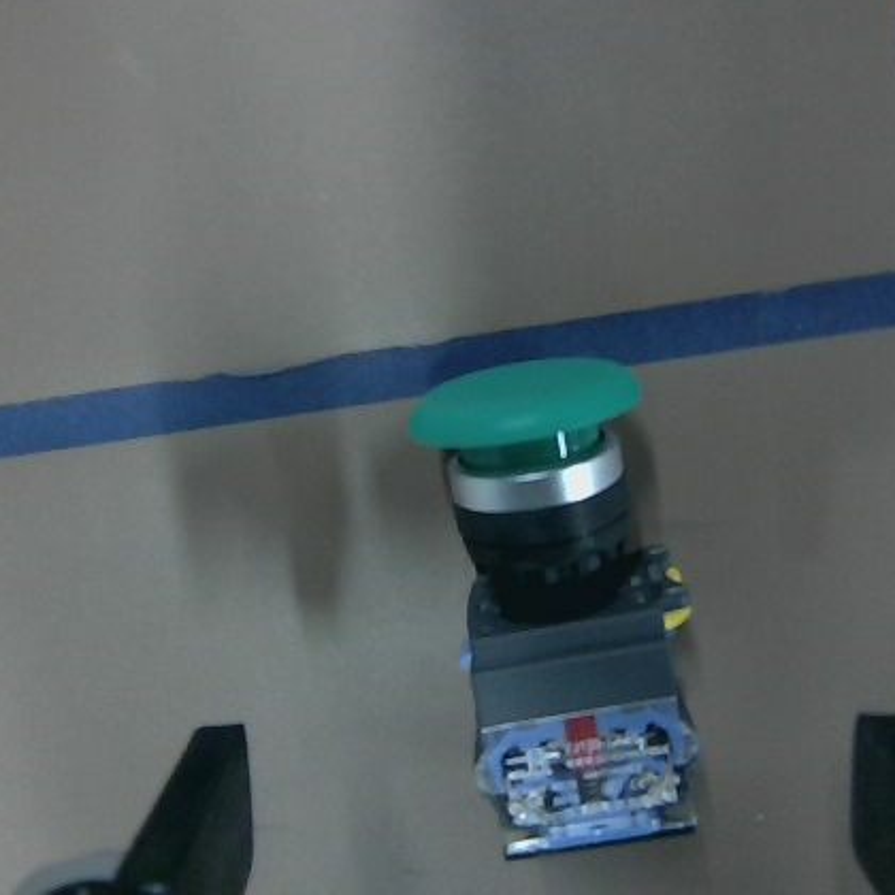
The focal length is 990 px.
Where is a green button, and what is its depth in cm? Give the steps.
Location: (538, 410)
Endpoints: (411, 432), (640, 395)
Span in the image = √((640 - 411)² + (432 - 395)²) = 232 px
True span ≈ 3.7 cm
Depth = focal length × true span / span in the image = 990 × 3.7 / 232 = 15.8 cm
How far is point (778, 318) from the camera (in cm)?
18.0
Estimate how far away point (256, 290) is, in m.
0.183
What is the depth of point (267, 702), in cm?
19.2
